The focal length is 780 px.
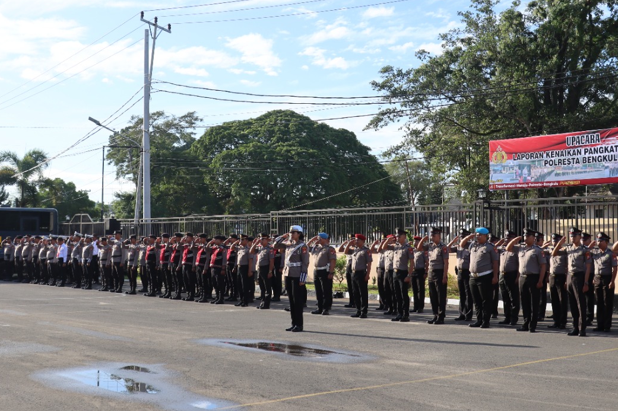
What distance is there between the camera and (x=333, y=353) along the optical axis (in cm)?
1037

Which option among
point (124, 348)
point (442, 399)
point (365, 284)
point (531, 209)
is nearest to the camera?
point (442, 399)

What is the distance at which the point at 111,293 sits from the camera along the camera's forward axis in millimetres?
23899

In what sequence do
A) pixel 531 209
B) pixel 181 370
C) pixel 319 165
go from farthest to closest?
pixel 319 165 → pixel 531 209 → pixel 181 370

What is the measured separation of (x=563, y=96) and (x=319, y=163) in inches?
974

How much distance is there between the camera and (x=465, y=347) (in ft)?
36.4

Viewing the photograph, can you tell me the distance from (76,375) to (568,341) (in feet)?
23.3

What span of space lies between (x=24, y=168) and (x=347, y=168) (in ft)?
70.9

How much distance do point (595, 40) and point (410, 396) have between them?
25.8 metres

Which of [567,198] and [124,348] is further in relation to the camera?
[567,198]

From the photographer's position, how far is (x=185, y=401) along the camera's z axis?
7.38 metres

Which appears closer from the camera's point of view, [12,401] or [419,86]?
[12,401]

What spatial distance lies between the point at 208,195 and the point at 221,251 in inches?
1413

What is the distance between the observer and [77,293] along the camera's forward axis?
2357 centimetres

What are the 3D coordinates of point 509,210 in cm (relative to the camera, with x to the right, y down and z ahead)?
(508, 12, 1966)

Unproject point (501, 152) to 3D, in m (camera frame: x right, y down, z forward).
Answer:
(5.25, -1.44, 21.13)

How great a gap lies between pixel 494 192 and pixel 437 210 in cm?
404

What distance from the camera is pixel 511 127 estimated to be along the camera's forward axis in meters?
30.0

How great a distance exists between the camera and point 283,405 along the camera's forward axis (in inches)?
282

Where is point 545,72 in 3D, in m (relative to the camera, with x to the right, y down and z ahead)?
(8.73, -4.91, 28.46)

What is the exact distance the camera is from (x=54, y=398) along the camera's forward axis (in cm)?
757

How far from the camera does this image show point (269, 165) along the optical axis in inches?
2054

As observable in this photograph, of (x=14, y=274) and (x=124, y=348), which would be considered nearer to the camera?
(x=124, y=348)
